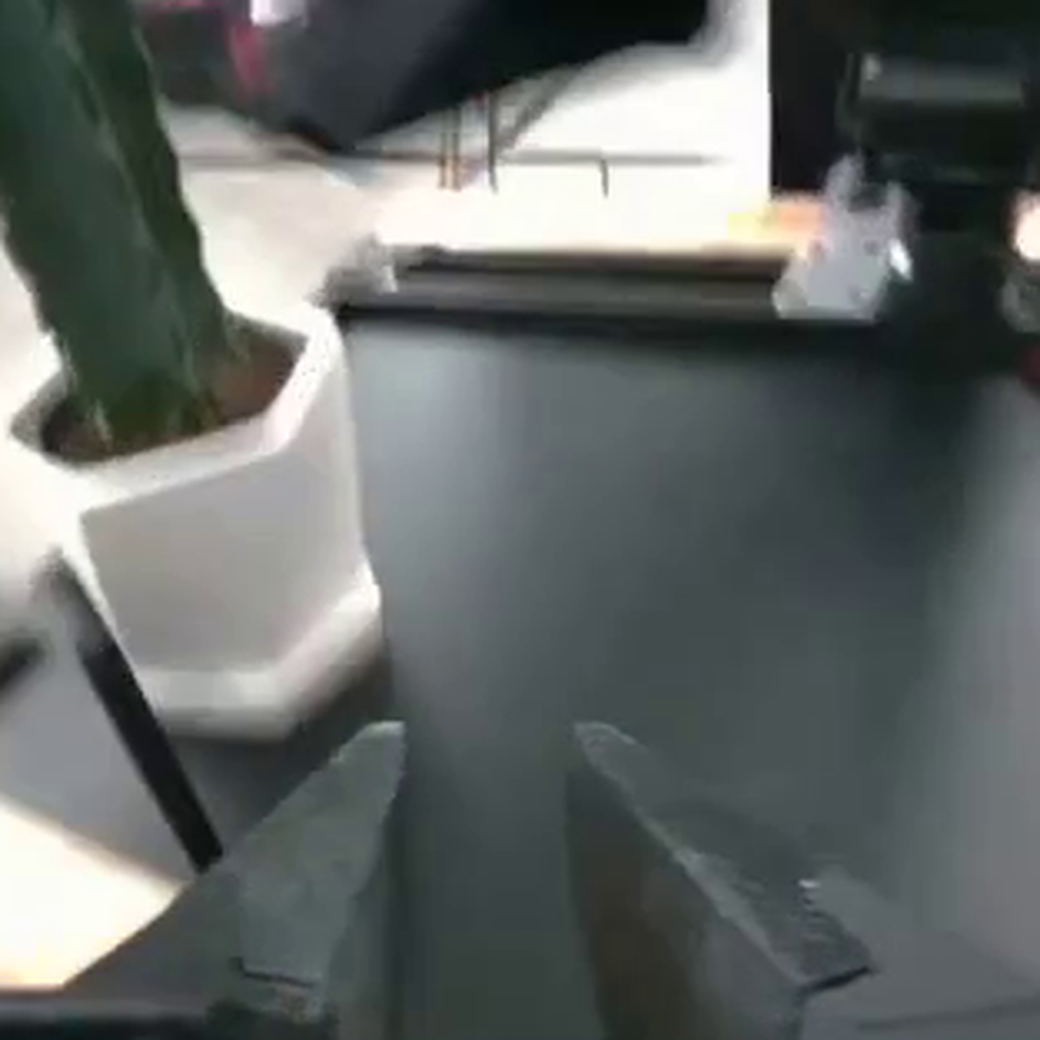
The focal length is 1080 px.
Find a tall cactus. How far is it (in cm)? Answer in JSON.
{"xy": [31, 38], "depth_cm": 29.8}
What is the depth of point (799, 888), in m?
0.070
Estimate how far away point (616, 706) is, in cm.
43.6
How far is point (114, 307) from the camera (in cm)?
36.1
